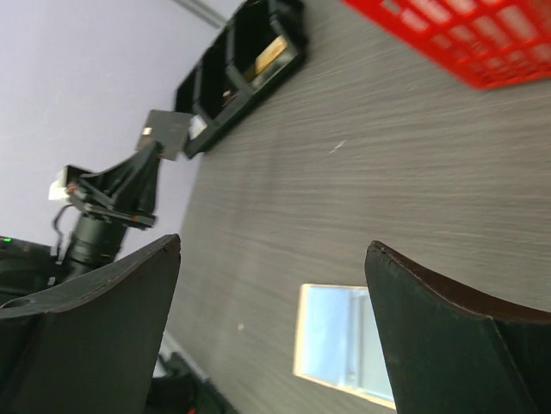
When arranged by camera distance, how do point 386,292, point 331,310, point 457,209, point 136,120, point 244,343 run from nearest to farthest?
1. point 386,292
2. point 457,209
3. point 331,310
4. point 244,343
5. point 136,120

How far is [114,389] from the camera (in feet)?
0.301

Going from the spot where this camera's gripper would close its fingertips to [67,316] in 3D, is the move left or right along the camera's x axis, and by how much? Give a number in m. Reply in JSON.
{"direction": "left", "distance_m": 0.042}

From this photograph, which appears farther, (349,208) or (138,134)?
(138,134)

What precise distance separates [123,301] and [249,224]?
1.474 feet

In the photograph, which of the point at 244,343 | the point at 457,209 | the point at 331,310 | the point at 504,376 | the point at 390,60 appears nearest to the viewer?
the point at 504,376

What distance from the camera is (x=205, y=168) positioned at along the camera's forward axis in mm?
736

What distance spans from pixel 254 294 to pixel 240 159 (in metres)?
0.254

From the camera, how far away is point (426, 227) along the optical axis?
0.314 metres

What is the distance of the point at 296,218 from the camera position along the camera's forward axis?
0.460 metres

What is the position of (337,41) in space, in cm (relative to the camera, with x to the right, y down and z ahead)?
(8.8, -24.0, 48.9)

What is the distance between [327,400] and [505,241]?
232 millimetres

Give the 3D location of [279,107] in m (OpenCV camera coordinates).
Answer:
(0.004, -0.166, 0.566)

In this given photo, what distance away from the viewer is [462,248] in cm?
28.4

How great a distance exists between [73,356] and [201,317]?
0.548 m

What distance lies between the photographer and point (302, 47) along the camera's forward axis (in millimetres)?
519

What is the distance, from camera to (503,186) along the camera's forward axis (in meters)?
0.271

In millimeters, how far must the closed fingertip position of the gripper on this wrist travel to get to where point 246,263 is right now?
384

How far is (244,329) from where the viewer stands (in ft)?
1.594

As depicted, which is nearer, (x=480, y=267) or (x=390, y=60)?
(x=480, y=267)

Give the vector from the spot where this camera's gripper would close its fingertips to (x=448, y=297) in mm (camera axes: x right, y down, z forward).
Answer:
(46, 5, -66)

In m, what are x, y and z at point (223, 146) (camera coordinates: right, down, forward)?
(-0.110, -0.124, 0.694)

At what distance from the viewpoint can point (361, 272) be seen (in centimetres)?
35.7

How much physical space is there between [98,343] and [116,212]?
30.4 cm

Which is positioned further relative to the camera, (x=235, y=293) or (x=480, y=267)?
(x=235, y=293)

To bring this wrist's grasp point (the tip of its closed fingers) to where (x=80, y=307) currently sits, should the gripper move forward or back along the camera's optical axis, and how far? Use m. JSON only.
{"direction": "back", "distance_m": 0.074}

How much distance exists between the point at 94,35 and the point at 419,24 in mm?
694
